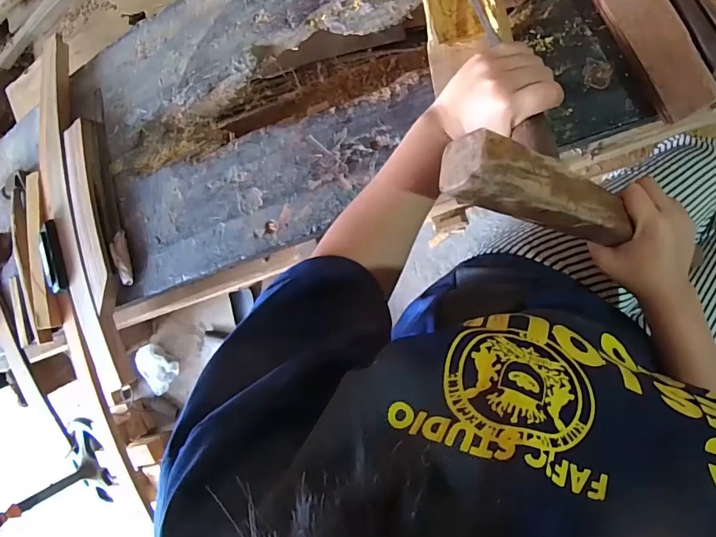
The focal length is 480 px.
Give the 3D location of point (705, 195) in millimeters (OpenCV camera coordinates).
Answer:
(466, -91, 523)

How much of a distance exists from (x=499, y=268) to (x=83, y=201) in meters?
0.59

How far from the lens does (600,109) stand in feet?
1.44

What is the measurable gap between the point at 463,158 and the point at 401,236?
0.442 ft

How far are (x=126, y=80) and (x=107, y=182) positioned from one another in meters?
0.15

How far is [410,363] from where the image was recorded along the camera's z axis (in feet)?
0.84

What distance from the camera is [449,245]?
3.888 ft

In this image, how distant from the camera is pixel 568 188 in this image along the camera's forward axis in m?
0.32

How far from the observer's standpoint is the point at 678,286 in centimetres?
35.1

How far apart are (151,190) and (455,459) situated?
57.6 cm

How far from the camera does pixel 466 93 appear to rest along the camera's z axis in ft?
1.26

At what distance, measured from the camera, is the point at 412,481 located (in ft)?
0.59

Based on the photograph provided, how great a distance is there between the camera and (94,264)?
629mm

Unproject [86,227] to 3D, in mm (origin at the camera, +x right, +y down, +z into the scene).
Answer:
(-414, -42, 635)

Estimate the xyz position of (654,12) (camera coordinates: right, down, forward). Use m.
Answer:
(0.294, -0.266, 0.374)

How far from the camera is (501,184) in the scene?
0.30 metres
